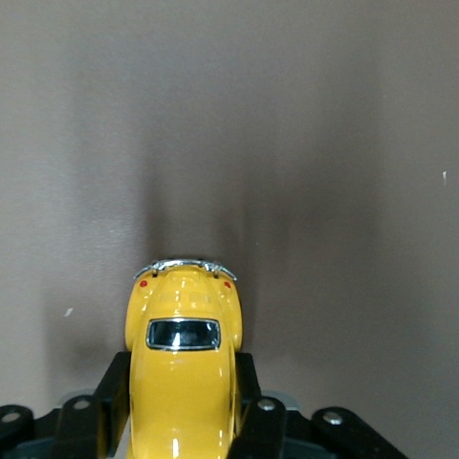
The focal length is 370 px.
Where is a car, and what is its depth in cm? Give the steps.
Pixel: (183, 320)
Opposite edges: (131, 359), (234, 359)
Size in pixels = 234 - 131 = 103 px
Physical size ≈ 3.8 cm
Depth = focal length · physical size / size in pixels = 370 · 3.8 / 103 = 13.7 cm
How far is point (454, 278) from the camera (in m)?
0.168
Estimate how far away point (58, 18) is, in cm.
14.8
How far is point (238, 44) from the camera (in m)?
0.153
